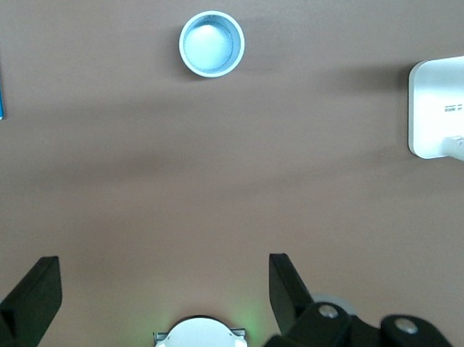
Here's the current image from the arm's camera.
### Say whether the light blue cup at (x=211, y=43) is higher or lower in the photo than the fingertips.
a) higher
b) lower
a)

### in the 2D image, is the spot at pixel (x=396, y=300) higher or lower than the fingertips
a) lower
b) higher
a)

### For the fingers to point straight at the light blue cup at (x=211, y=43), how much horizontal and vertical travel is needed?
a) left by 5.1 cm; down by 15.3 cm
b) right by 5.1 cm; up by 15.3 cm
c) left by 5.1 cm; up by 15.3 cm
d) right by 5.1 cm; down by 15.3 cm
b)

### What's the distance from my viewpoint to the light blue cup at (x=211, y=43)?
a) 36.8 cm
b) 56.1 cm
b)

